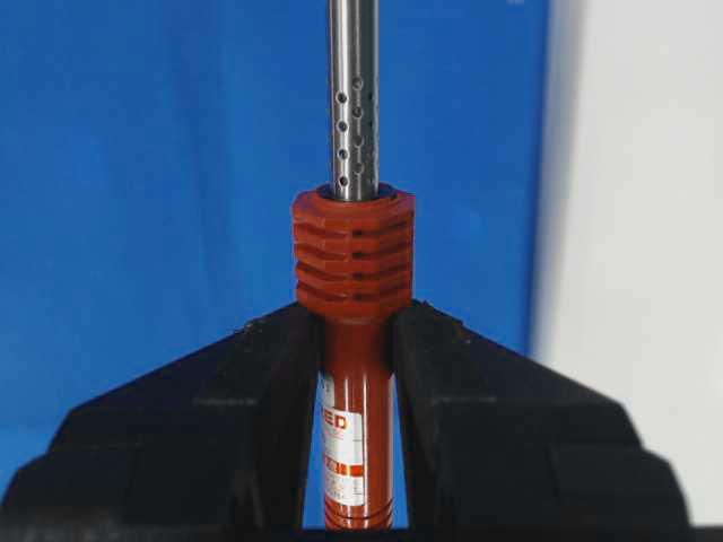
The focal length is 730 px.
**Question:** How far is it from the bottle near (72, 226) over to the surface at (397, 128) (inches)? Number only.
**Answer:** Not found

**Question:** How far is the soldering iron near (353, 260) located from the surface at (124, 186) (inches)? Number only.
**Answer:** 5.5

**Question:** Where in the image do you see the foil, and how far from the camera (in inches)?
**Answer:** Not visible

